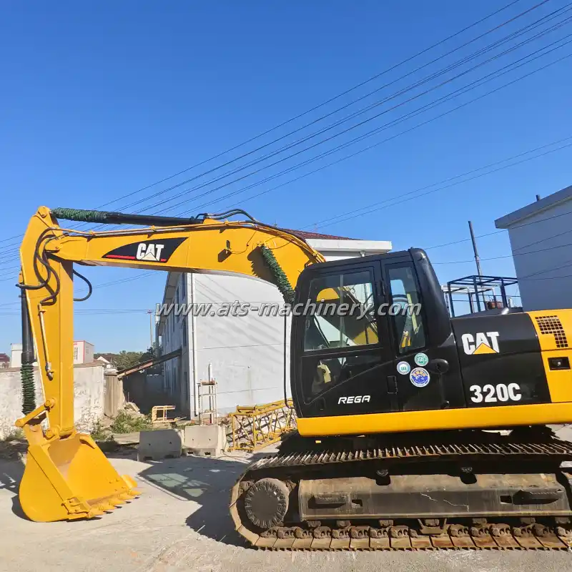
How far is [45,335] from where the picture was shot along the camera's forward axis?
259 inches

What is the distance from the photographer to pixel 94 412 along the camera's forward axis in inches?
720

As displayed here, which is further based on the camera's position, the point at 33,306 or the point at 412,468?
the point at 33,306

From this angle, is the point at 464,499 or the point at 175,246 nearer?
the point at 464,499

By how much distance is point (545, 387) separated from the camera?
4535mm

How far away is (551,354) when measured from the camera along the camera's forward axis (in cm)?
461

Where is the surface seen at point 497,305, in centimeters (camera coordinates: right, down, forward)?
(902, 84, 1934)

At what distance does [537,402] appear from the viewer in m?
4.52

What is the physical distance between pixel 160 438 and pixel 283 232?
726cm

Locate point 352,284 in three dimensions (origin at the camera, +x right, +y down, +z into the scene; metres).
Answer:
(0.76, -0.02, 5.12)

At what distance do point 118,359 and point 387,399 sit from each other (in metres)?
64.8

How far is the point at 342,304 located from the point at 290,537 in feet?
8.38

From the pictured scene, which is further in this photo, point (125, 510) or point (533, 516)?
point (125, 510)

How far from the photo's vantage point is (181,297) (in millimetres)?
22172

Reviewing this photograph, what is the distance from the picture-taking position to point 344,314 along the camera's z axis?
5.04 m

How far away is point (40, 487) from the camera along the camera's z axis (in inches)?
233

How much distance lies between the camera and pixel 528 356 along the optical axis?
4.62 metres

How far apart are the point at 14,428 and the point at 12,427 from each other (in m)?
0.19

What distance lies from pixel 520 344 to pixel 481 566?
6.99ft

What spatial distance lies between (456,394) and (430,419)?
375 millimetres

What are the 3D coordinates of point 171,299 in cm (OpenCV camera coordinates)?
(-798, 98, 3167)

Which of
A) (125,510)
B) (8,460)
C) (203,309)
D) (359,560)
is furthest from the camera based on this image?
(203,309)

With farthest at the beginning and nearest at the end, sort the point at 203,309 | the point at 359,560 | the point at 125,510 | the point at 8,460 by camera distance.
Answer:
the point at 203,309 → the point at 8,460 → the point at 125,510 → the point at 359,560
